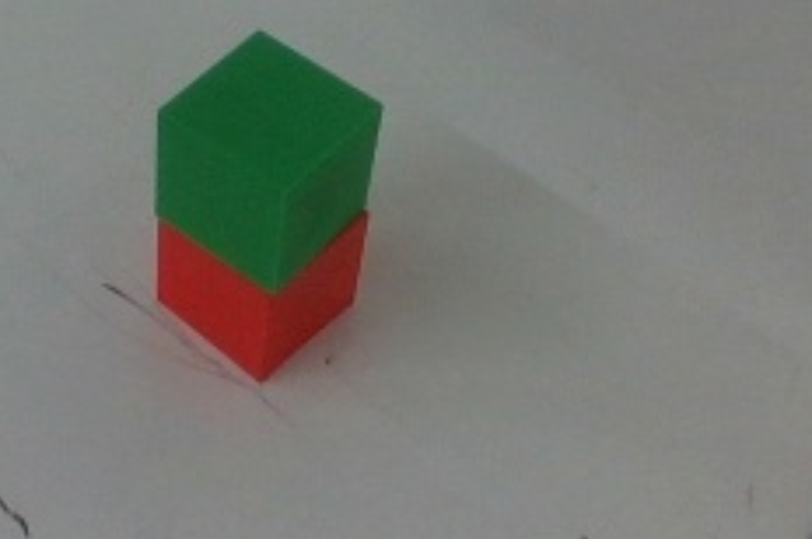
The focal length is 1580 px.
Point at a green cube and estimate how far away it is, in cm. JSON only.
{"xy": [271, 127], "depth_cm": 47.1}
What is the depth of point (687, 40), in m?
0.663
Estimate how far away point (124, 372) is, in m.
0.531
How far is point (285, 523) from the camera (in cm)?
49.7
